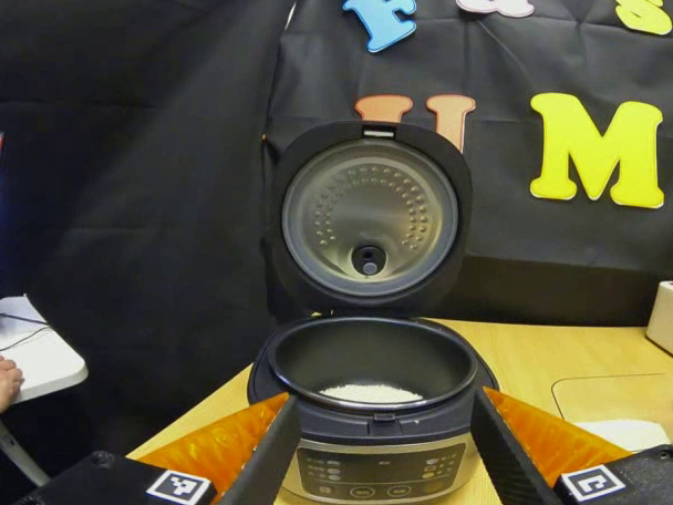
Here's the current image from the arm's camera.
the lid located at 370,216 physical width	8.5 in
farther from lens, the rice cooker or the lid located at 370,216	the lid
